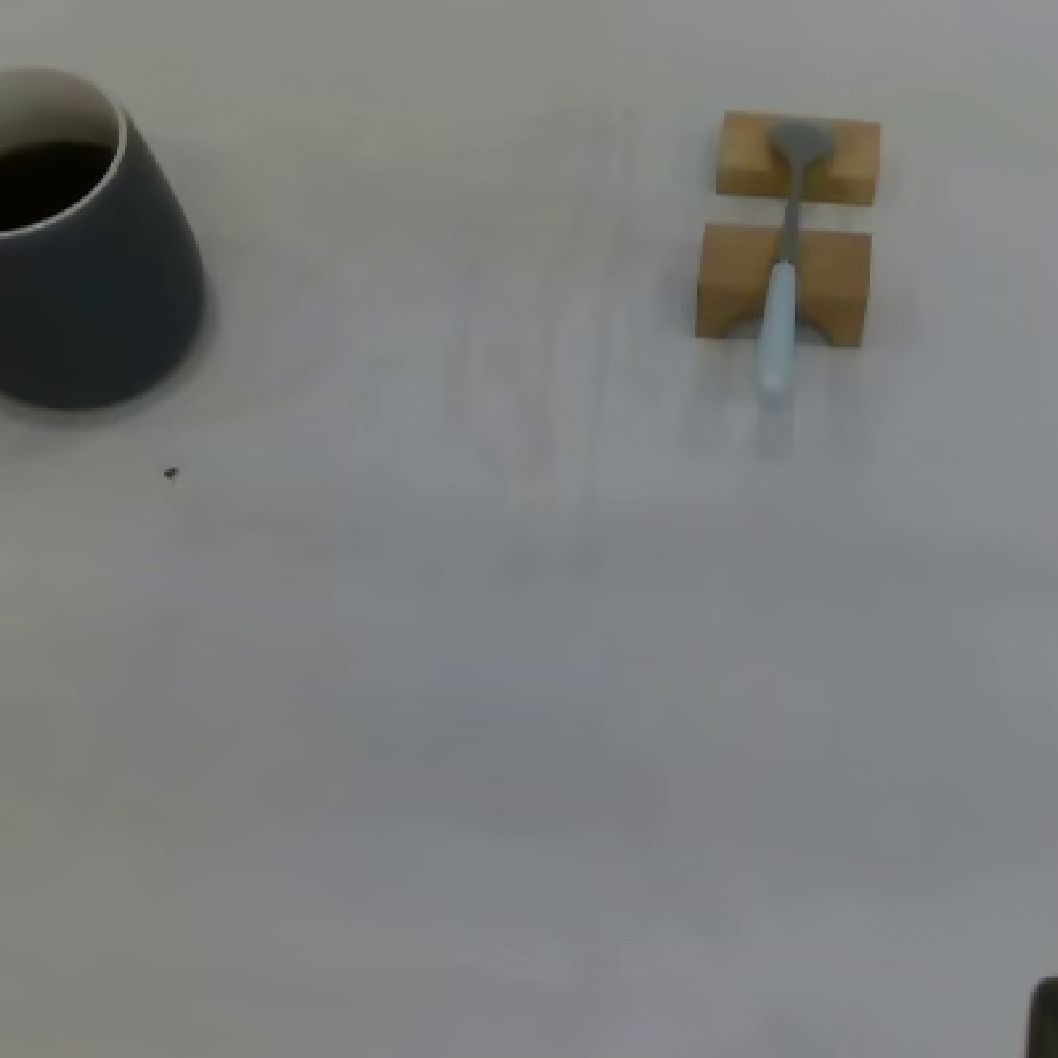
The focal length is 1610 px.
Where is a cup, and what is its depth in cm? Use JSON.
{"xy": [41, 266], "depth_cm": 51.5}
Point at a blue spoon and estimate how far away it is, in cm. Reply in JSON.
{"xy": [780, 298], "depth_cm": 55.8}
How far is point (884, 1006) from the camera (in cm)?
46.6
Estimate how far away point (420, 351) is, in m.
0.58
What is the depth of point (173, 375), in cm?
57.6
